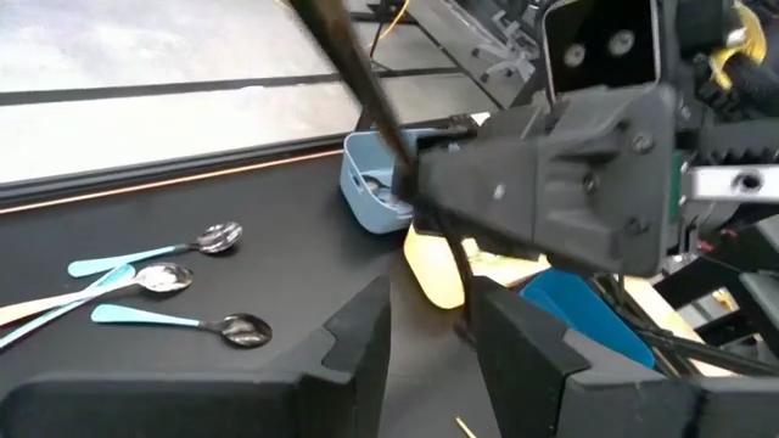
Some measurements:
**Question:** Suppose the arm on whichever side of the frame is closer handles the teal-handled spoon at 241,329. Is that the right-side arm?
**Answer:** No

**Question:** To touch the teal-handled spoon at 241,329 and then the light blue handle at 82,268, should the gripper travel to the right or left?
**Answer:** Left

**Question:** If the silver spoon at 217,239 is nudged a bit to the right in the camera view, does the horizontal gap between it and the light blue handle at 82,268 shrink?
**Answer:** No

